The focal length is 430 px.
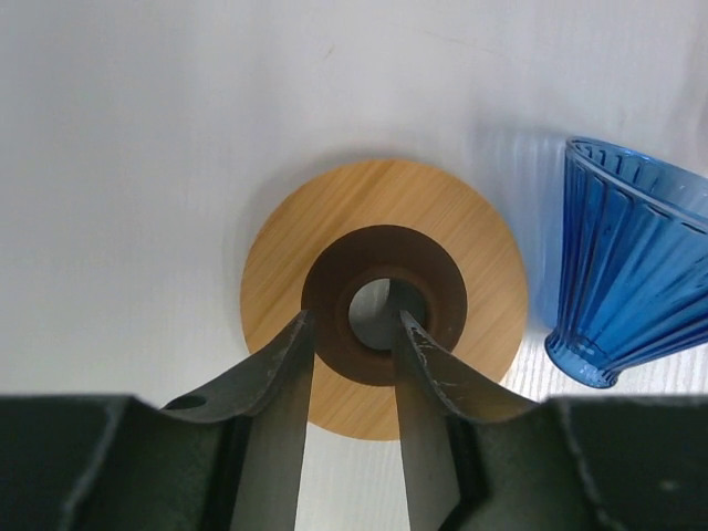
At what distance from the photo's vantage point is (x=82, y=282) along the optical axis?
188 mm

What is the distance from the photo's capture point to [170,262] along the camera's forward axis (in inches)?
7.36

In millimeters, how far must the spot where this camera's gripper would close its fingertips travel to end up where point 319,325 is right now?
31

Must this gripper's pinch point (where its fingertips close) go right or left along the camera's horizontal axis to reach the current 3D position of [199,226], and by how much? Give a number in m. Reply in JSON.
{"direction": "left", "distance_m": 0.066}

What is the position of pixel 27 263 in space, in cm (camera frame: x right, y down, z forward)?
(-14.4, -0.2, 18.6)

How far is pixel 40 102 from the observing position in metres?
0.176

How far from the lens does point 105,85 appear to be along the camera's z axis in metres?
0.175

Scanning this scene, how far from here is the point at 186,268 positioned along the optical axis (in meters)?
0.187

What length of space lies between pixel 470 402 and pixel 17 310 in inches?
8.10

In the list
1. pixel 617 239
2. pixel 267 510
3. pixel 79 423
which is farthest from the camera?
pixel 617 239

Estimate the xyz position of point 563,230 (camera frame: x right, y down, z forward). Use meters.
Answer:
(0.085, -0.016, 0.177)

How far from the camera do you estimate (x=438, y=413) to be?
0.069 metres

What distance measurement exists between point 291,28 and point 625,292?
0.534ft

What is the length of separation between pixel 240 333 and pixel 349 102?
0.110 m

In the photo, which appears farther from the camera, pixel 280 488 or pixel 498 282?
pixel 498 282

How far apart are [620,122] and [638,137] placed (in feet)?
0.035

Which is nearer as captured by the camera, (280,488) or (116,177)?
(280,488)

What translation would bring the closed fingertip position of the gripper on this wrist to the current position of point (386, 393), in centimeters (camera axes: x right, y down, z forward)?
(1.4, 3.7, 4.0)

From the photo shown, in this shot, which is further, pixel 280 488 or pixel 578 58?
pixel 578 58

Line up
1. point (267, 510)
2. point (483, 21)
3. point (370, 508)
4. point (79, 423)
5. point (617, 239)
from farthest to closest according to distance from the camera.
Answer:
point (370, 508) > point (483, 21) > point (617, 239) > point (267, 510) > point (79, 423)

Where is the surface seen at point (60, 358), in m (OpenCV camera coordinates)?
(-0.134, 0.041, 0.193)

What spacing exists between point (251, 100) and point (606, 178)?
5.51 inches

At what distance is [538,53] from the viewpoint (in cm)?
17.6

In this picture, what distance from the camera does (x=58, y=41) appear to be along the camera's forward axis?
173 millimetres

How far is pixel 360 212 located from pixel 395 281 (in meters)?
0.035

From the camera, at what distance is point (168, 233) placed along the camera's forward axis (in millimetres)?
185

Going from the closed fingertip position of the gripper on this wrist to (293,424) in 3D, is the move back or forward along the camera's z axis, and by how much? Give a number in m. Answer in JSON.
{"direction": "back", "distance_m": 0.046}
